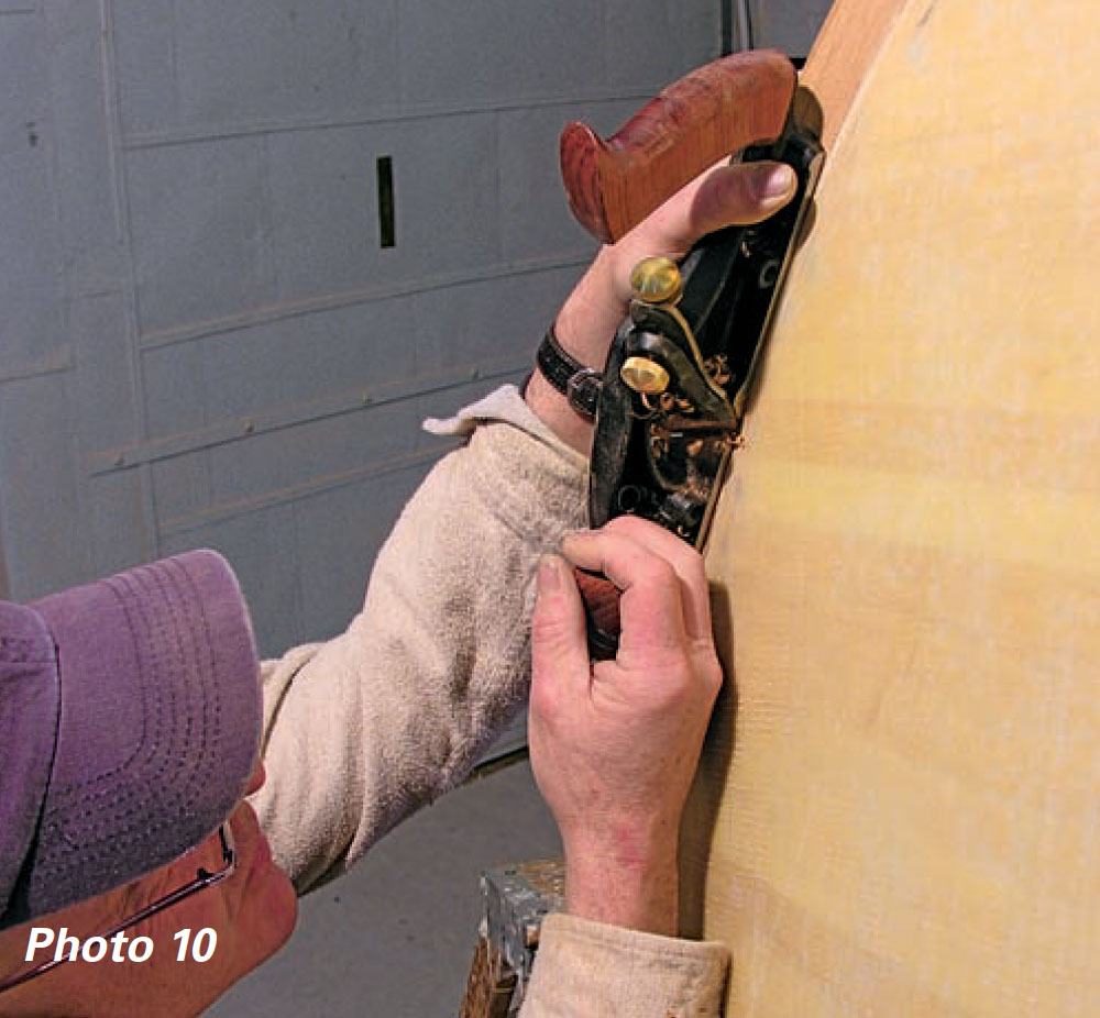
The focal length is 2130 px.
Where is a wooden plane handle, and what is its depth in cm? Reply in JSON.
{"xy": [674, 140], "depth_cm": 100.0}
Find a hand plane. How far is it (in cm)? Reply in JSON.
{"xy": [684, 301], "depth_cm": 106.4}
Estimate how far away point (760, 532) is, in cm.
105.9
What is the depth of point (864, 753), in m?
0.993
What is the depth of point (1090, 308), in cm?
91.7
